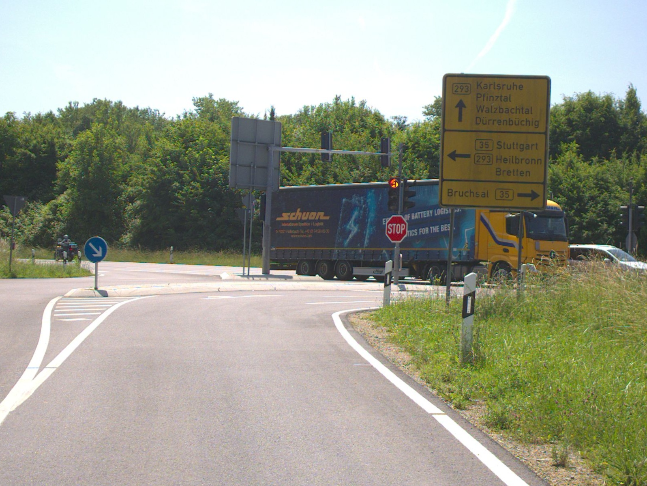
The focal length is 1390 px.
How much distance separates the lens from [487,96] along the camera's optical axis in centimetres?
2593

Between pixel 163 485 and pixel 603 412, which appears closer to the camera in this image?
pixel 163 485

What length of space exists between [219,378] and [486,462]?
200 inches

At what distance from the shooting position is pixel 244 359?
15.6 metres

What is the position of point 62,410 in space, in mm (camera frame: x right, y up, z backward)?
(-2073, -1317, -11051)

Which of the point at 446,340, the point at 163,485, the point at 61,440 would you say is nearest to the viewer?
the point at 163,485

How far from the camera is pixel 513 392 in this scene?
1247cm

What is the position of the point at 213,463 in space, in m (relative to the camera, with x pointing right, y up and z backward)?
(-0.68, -1.36, -8.65)

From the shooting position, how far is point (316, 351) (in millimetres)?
16691

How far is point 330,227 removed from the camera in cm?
6007

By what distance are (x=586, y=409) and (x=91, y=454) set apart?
3955 millimetres

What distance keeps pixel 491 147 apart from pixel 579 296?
201 inches

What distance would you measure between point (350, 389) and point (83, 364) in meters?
3.39

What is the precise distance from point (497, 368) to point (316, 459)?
5570mm

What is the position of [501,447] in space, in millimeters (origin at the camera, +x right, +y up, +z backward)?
(1212, -1383, -9478)

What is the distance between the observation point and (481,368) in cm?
1429

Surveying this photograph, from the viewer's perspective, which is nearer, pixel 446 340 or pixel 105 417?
pixel 105 417

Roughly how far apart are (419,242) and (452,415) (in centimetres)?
4466

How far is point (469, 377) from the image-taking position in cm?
1390

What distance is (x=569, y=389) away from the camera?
1185 centimetres

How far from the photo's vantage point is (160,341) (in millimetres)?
17638

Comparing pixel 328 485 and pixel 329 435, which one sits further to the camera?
pixel 329 435

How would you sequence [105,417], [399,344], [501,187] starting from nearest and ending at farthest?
[105,417] < [399,344] < [501,187]
